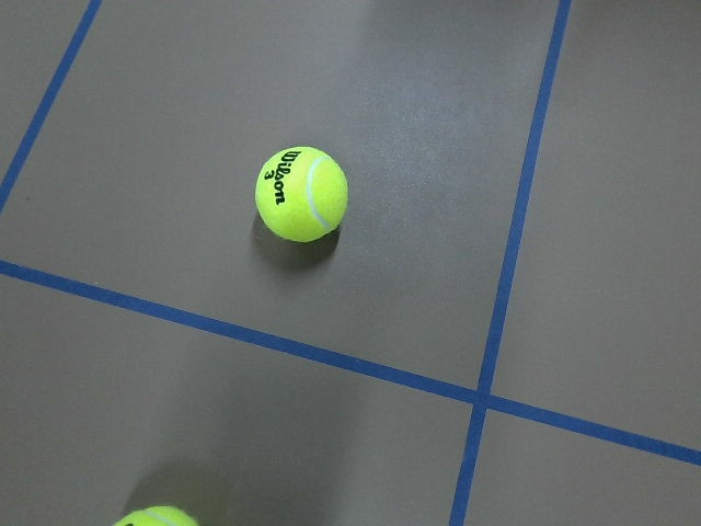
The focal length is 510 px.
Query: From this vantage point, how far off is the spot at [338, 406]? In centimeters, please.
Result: roughly 37.3 centimeters
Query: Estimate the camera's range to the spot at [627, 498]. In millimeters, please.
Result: roughly 363 millimeters
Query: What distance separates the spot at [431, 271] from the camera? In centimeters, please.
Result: roughly 39.8 centimeters
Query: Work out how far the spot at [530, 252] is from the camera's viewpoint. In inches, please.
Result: roughly 15.9 inches
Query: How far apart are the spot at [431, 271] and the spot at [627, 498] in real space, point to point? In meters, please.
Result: roughly 0.215 meters
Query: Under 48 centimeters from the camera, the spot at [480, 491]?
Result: yes
